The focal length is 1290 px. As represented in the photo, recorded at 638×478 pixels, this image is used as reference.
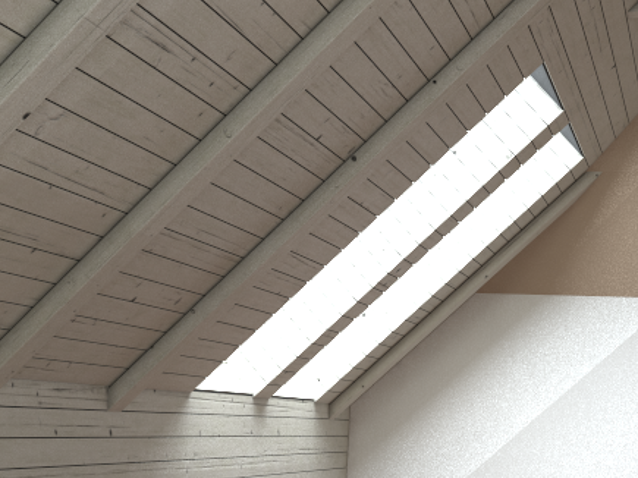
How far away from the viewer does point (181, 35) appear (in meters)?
1.99

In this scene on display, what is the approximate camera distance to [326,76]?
246 cm

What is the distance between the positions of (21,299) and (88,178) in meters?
0.30

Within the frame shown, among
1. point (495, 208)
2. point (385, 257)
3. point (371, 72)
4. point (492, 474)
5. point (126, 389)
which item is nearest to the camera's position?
point (371, 72)

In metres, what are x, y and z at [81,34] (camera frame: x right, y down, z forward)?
(-0.31, -0.26, 1.73)

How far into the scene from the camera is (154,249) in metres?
2.53

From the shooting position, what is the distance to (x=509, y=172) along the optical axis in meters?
3.84

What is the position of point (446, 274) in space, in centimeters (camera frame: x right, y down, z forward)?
(43, 12, 440)

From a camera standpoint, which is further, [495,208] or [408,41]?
[495,208]

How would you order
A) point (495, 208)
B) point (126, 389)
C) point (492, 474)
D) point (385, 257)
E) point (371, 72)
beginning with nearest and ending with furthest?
point (371, 72)
point (126, 389)
point (385, 257)
point (495, 208)
point (492, 474)

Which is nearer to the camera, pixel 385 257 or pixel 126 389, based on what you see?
pixel 126 389

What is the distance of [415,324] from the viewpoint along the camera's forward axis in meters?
4.59

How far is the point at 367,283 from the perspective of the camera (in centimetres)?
381

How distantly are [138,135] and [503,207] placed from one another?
242 cm

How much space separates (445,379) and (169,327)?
2117mm

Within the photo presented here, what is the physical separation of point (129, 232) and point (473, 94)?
110 centimetres

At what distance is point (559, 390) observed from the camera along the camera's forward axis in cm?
471

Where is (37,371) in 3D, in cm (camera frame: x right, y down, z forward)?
(-56, 27, 259)

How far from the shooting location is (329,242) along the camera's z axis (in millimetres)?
3215

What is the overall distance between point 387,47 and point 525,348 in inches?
95.8

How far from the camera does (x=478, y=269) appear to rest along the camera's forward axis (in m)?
4.57

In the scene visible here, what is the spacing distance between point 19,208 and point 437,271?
2.51 m
